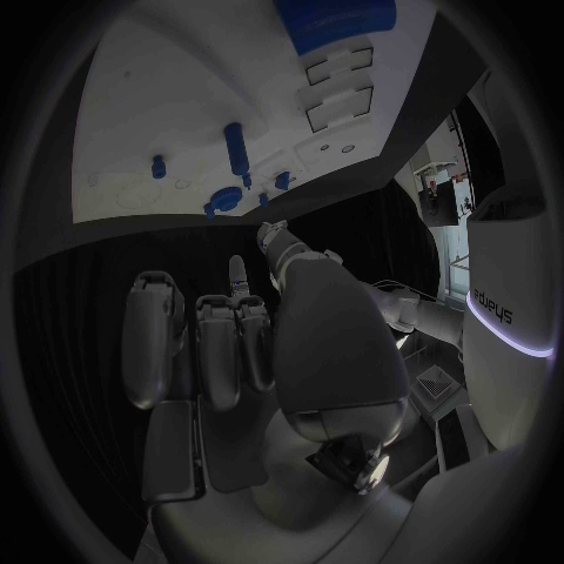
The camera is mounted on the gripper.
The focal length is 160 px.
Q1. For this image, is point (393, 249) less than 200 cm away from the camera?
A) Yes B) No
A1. A)

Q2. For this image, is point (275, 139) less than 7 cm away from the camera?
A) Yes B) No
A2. B)

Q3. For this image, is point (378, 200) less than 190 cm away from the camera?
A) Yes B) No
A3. A)

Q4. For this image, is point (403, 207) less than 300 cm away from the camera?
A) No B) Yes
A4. B)

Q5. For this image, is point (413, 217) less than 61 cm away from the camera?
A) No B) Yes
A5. A)

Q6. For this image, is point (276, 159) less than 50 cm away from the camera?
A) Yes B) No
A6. A)

